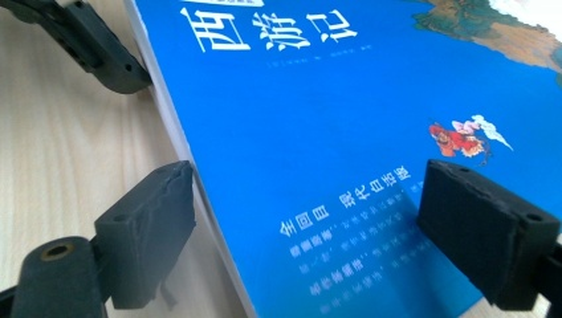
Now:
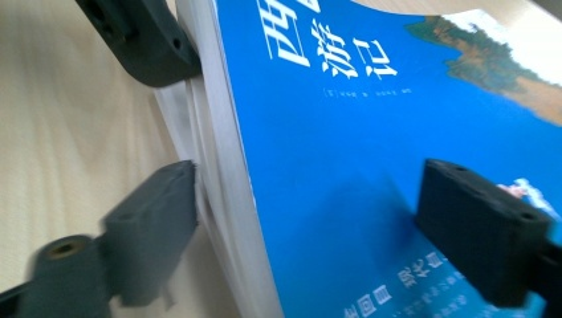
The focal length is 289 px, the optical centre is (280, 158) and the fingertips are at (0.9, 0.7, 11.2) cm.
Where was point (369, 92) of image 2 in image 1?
[323, 55]
